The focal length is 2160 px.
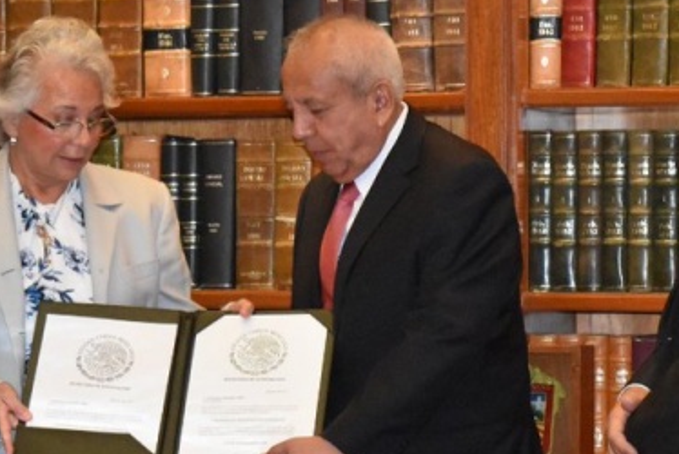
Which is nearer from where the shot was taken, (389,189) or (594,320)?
(389,189)

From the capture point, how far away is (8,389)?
334cm

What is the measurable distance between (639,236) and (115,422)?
1420 mm

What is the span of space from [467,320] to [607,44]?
1.19 metres

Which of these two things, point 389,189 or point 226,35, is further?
point 226,35

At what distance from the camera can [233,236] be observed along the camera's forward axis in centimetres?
453

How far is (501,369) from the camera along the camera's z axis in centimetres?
350

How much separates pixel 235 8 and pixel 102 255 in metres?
1.13

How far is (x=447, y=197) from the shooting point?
3.43 meters

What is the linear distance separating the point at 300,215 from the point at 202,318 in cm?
38

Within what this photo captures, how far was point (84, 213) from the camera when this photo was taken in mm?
3574

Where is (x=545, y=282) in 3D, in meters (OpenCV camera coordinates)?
(0.41, 0.11, 4.40)

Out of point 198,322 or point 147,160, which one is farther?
point 147,160

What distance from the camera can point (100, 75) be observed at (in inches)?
137

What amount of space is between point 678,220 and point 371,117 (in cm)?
111

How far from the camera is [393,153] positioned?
11.4ft

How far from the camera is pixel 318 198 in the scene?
12.0 feet

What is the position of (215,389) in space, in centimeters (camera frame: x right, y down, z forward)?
(-19, 25, 339)

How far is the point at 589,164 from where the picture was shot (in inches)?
172

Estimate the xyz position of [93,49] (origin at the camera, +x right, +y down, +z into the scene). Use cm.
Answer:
(-40, -29, 347)

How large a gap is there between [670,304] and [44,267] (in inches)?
39.6
